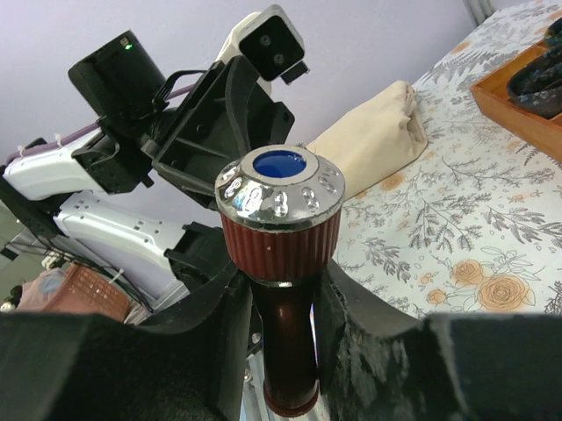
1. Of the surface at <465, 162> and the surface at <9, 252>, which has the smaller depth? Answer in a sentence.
The nearer one is the surface at <465, 162>.
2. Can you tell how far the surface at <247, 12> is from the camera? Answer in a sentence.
It's about 67.0 centimetres away.
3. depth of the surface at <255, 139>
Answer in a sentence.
I'd say 25.1 centimetres.
